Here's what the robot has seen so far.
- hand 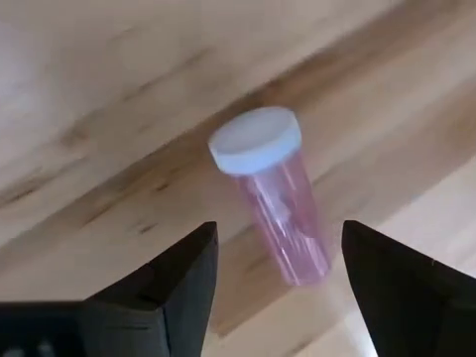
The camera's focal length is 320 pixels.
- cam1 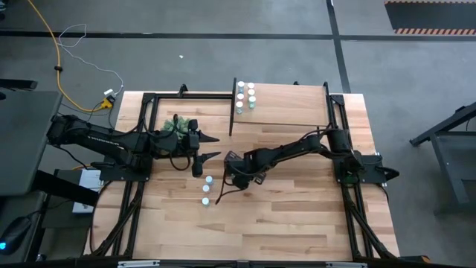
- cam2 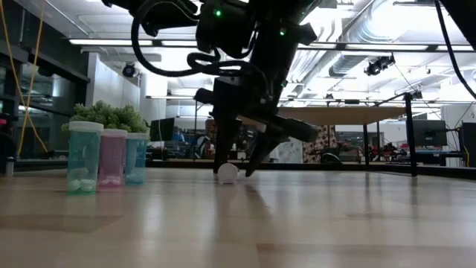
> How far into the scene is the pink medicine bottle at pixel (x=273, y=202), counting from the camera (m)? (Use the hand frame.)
Approx. 0.115 m
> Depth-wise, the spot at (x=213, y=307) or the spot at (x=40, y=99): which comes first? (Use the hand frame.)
The spot at (x=40, y=99)
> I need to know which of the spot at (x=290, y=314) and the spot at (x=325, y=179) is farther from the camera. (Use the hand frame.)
The spot at (x=290, y=314)
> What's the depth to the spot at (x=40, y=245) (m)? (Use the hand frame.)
Approx. 0.102 m
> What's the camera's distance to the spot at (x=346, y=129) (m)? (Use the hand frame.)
Approx. 0.124 m
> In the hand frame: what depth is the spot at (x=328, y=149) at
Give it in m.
Approx. 0.124 m
